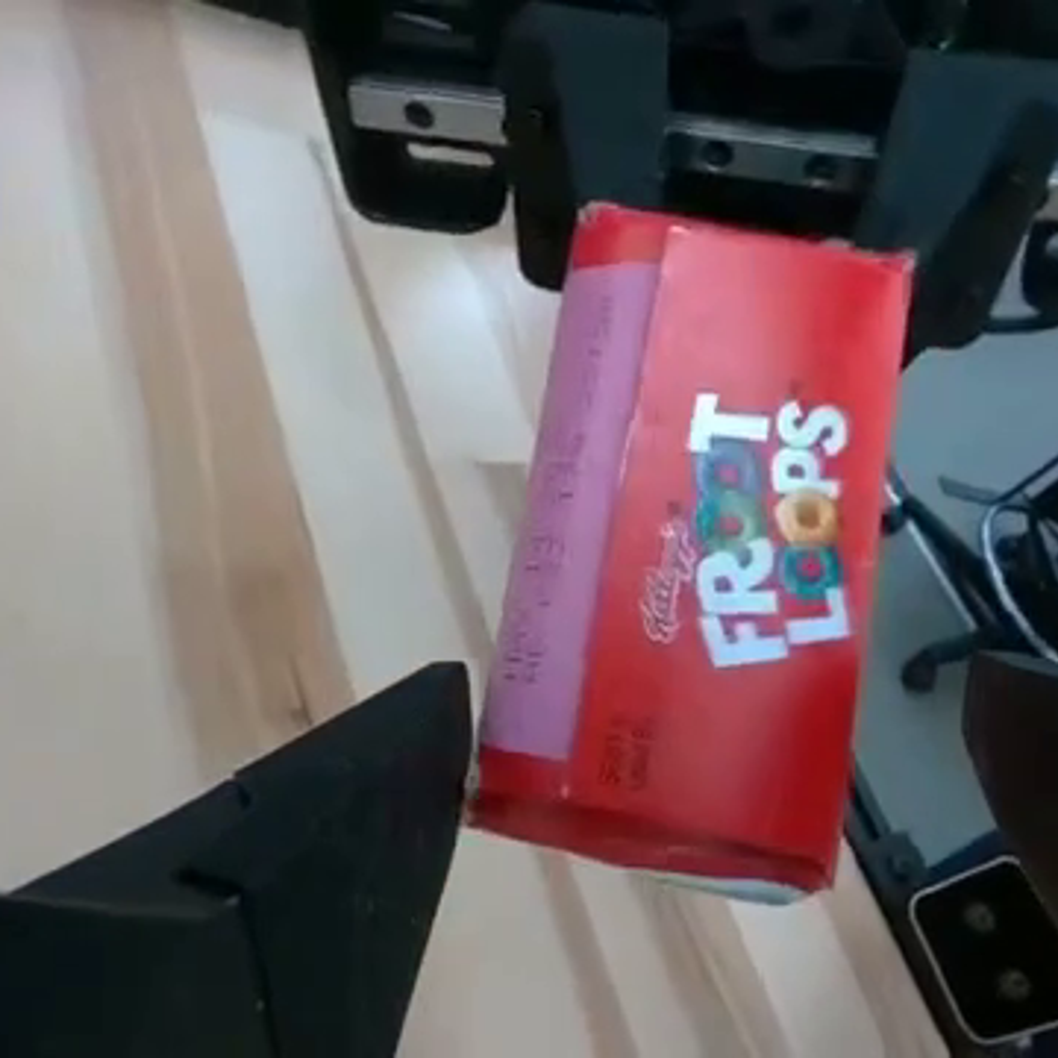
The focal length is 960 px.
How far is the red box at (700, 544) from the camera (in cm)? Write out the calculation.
Real size ~ 7.0 cm
Endpoints: (645, 868), (753, 236)
Size in the image = sqrt((753 - 645)**2 + (868 - 236)**2) = 641 px
Depth = focal length * real size / size in the image = 960 * 7.0 / 641 = 10.5 cm
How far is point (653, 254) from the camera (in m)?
0.11
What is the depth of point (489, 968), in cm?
21.8
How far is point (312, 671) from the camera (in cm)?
23.3
